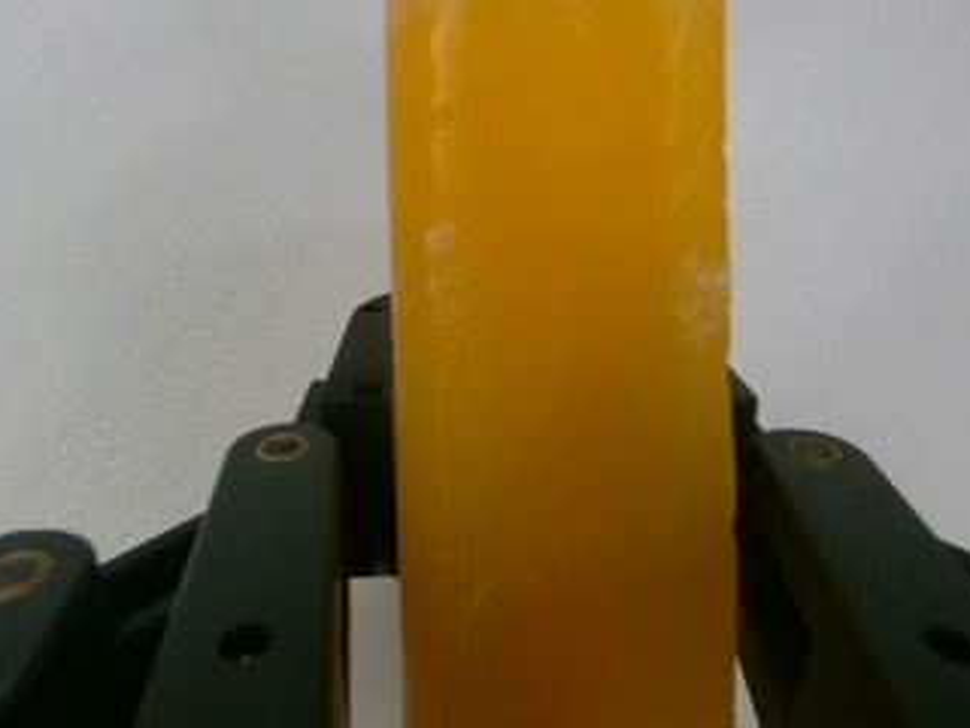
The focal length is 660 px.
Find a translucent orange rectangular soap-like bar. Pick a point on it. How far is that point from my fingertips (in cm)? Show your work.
Where the fingertips would meet: pixel (525, 376), depth ≈ 11.2 cm
Translucent orange rectangular soap-like bar: pixel (562, 286), depth ≈ 7.1 cm
Forward = object depth - fingertip depth = 7.1 - 11.2 = -4.1 cm
Right of the fingertips ≈ 0.0 cm
Down from the fingertips ≈ -1.0 cm
Distance = sqrt(forward^2 + right^2 + down^2) = sqrt((-4.1)^2 + 0.0^2 + (-1.0)^2) = 4.2 cm
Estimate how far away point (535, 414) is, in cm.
7.1
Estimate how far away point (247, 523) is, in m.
0.065
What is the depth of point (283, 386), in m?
0.153
